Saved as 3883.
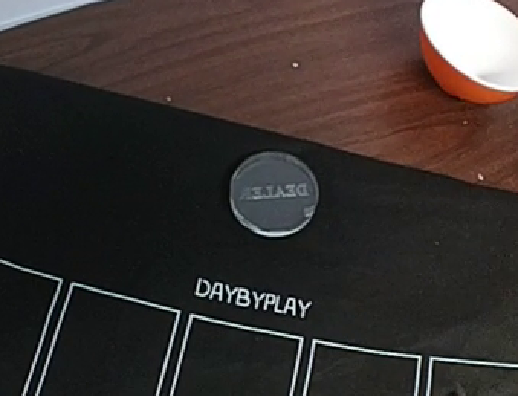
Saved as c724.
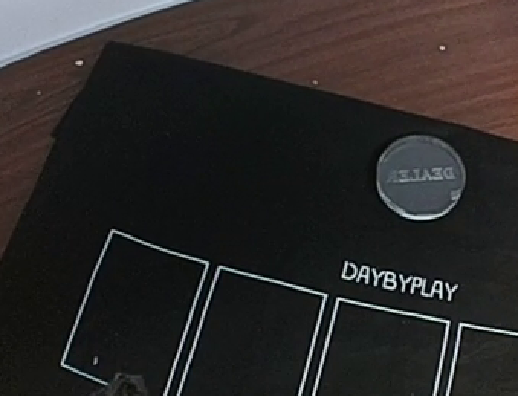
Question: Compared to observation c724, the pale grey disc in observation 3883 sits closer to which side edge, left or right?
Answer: left

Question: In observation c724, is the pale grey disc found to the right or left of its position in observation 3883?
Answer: right

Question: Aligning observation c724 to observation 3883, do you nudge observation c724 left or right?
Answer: left

